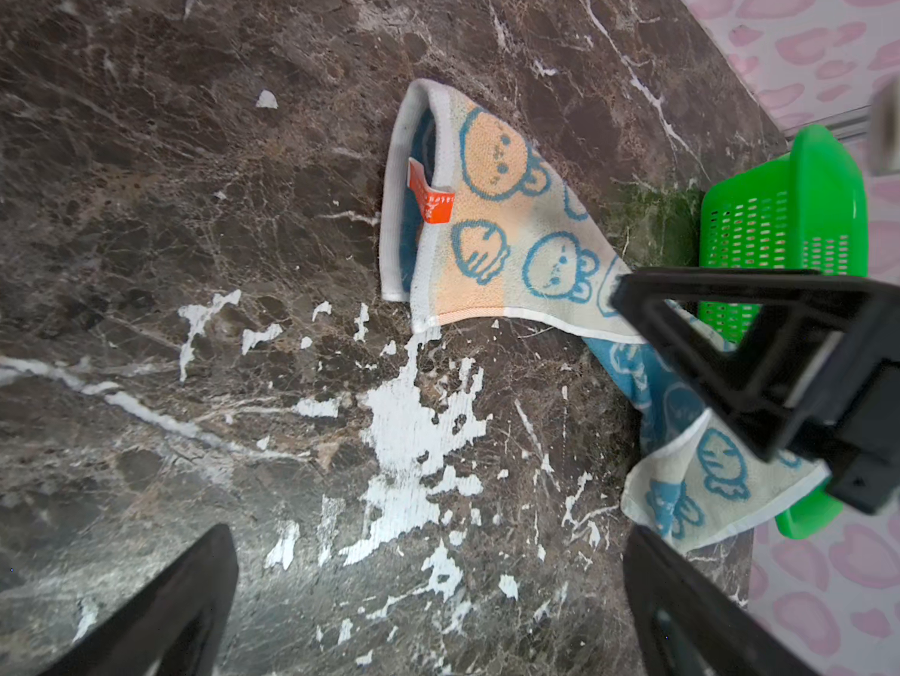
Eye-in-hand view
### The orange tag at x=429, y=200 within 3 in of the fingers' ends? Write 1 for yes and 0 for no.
0

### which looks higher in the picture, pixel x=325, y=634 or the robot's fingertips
the robot's fingertips

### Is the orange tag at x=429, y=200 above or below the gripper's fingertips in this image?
above

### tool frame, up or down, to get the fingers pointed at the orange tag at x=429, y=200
up

